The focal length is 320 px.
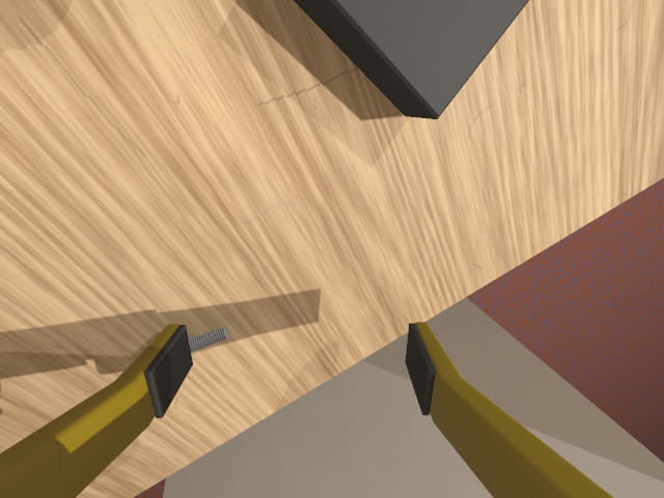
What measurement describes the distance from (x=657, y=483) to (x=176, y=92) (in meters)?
0.494

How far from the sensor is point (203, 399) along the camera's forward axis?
13.6cm

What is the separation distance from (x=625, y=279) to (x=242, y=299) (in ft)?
5.651

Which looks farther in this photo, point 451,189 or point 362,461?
point 362,461

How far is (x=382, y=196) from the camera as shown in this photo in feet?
0.393

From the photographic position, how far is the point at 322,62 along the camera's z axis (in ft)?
0.314

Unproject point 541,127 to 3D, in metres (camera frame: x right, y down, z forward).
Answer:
(0.084, -0.049, 0.127)

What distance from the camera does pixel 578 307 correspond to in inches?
51.10

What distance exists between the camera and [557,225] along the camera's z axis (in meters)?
0.153

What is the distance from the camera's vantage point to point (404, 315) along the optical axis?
14.9 cm

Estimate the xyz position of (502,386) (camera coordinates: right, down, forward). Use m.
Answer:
(0.231, 0.186, 0.431)

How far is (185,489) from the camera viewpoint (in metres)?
0.516

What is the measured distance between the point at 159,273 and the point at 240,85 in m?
0.066

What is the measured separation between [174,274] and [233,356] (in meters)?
0.044

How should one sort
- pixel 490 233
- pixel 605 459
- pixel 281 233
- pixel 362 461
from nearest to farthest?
pixel 281 233
pixel 490 233
pixel 605 459
pixel 362 461

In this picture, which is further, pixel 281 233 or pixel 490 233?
pixel 490 233

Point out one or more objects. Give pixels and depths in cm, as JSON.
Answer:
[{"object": "bolt", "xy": [208, 338], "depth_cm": 11.7}]

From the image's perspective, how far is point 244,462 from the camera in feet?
1.668
